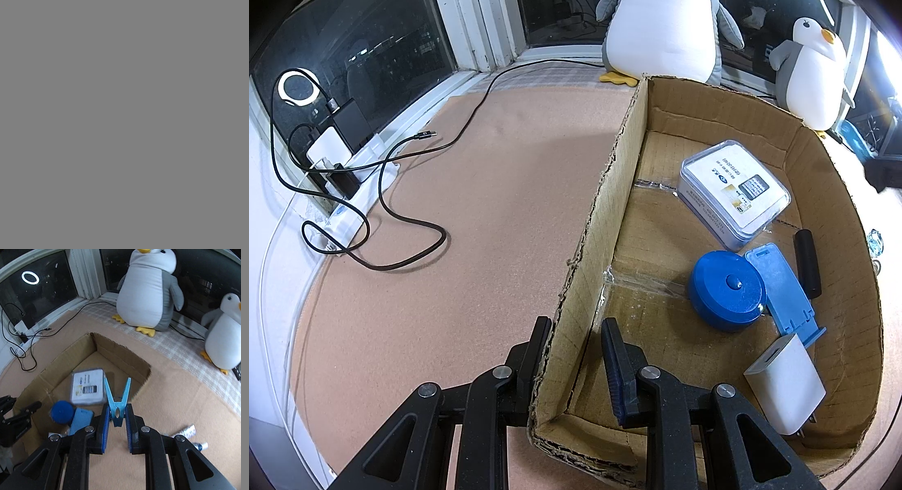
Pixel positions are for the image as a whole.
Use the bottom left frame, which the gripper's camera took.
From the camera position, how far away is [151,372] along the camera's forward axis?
17.2 centimetres

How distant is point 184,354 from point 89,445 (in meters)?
0.298

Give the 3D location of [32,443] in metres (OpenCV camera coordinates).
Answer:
(-0.174, 0.142, 0.139)

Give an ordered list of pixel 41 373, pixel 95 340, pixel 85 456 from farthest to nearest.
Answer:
pixel 95 340 → pixel 41 373 → pixel 85 456

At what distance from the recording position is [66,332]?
0.362 m

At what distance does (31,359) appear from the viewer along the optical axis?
0.315m

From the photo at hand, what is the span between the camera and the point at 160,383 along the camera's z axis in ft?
0.761

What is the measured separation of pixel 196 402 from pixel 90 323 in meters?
0.395

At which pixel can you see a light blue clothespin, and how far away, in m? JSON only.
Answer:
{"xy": [117, 405], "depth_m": 0.114}

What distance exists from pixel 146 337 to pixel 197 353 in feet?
0.523

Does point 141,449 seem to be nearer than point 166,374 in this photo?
Yes

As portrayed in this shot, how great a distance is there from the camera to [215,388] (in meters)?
0.210

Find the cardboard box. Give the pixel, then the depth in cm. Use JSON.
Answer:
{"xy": [120, 352], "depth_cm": 22.3}

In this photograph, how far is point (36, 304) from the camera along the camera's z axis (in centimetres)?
35.8

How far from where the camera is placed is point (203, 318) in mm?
220

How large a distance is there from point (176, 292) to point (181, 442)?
1.009ft

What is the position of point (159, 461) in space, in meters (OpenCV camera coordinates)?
(0.022, 0.049, 0.044)

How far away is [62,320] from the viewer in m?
0.421

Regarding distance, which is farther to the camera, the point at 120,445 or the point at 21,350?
the point at 21,350
